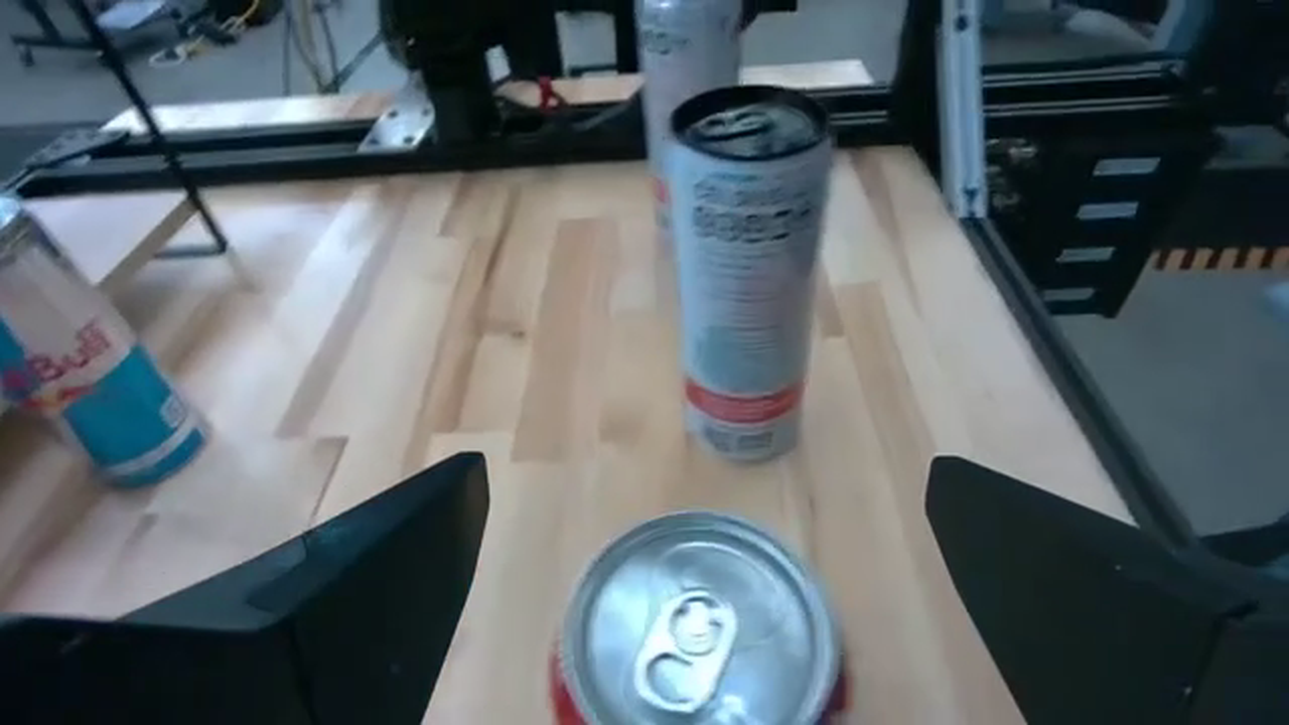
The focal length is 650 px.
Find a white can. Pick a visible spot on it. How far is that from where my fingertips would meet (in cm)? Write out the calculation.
Where the fingertips would meet: pixel (710, 482), depth ≈ 11.0 cm
White can: pixel (750, 162), depth ≈ 20.0 cm
Forward = object depth - fingertip depth = 20.0 - 11.0 = 9.0 cm
Right of the fingertips ≈ 2.1 cm
Down from the fingertips ≈ -8.3 cm
Distance = √(forward² + right² + down²) = √(9.0² + 2.1² + (-8.3)²) = 12.4 cm
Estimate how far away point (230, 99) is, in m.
2.885
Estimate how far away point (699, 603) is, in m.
0.133
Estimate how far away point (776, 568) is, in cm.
14.0
